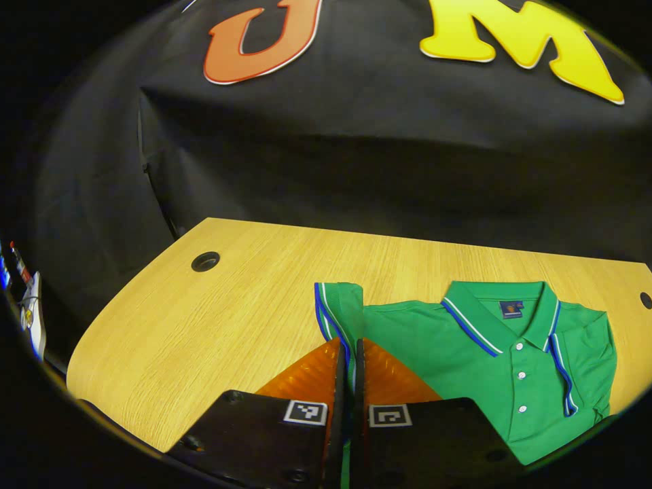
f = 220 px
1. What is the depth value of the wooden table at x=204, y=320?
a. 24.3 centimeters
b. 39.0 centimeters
a
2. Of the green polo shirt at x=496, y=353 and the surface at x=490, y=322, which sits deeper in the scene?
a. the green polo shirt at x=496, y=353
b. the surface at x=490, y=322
b
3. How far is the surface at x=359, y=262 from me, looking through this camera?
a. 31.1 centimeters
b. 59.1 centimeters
a
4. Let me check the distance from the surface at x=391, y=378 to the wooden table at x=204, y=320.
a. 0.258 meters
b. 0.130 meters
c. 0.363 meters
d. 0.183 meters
a
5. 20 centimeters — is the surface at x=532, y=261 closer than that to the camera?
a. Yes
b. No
b
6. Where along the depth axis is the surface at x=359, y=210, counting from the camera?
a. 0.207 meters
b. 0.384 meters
b
